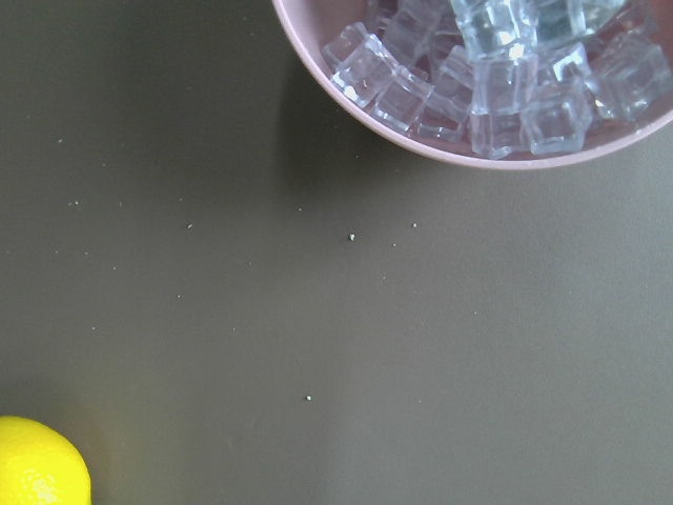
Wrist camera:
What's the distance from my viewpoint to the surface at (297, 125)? About 0.295 m.
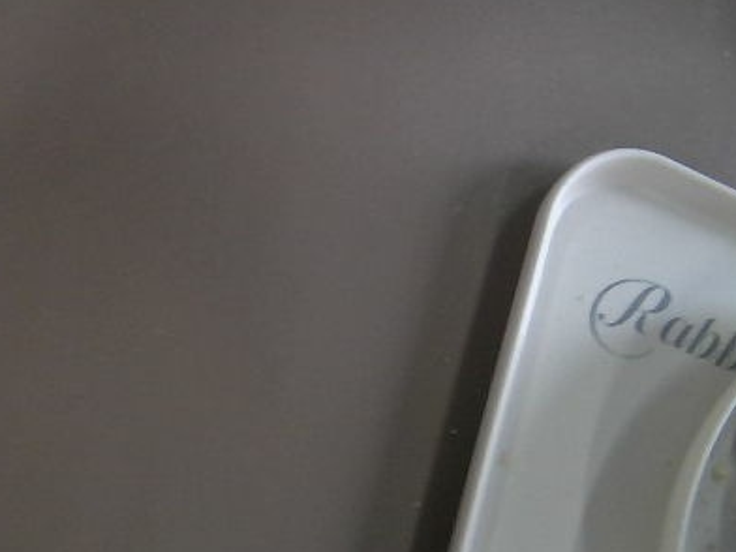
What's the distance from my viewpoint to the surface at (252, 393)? About 0.232 m.
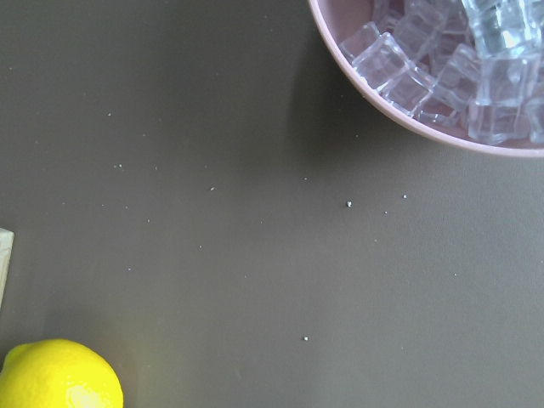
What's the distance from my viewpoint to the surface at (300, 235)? About 0.284 m.
